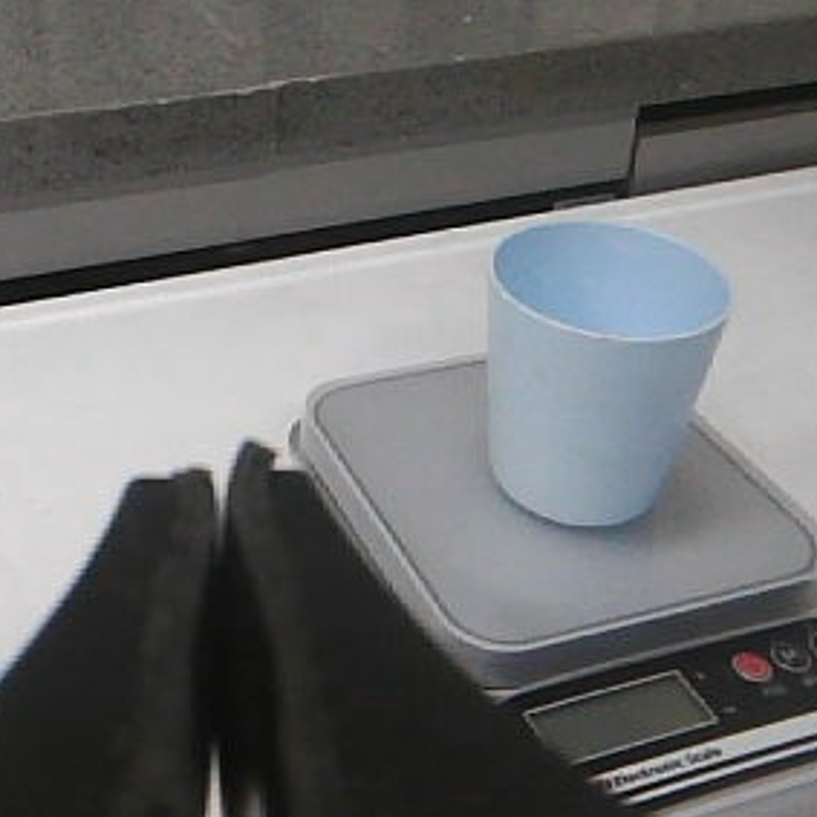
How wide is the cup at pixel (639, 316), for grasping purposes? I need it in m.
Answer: 0.067 m.
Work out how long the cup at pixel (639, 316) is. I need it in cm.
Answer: 10.1 cm.
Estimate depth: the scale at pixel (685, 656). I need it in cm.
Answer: 44.5 cm.
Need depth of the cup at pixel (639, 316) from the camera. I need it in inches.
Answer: 19.0 in.
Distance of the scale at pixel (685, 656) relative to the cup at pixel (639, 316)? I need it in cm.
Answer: 11.1 cm.
